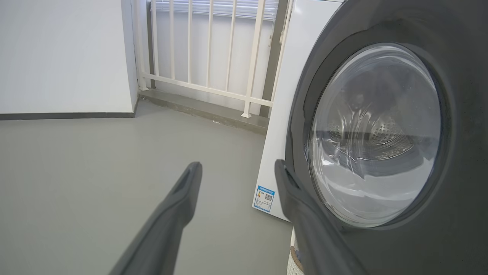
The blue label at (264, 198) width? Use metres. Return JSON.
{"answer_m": 0.065}

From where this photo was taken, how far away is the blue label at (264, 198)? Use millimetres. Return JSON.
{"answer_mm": 670}

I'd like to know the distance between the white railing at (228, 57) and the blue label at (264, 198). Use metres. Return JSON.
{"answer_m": 1.013}

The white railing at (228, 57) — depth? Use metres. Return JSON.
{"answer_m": 1.323}

